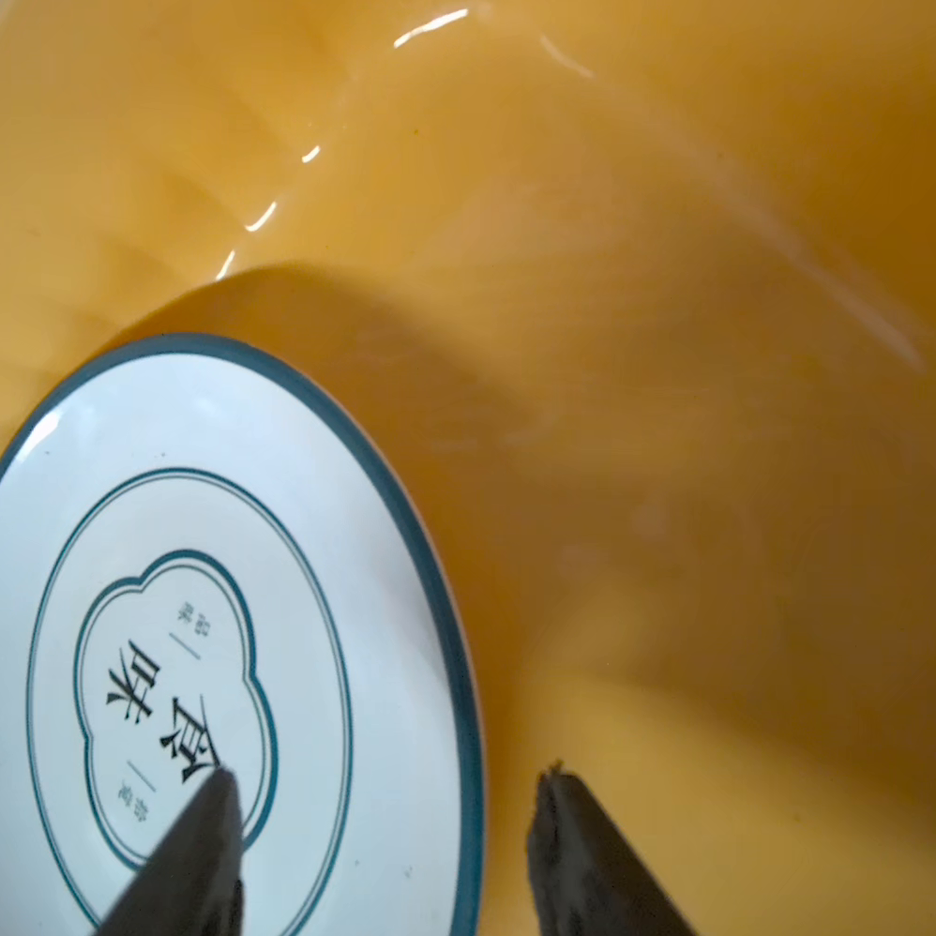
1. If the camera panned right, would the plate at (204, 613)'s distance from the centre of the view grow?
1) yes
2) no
1) yes
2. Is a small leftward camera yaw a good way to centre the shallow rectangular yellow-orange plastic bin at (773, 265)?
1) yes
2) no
2) no
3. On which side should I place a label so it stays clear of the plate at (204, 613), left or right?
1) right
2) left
1) right
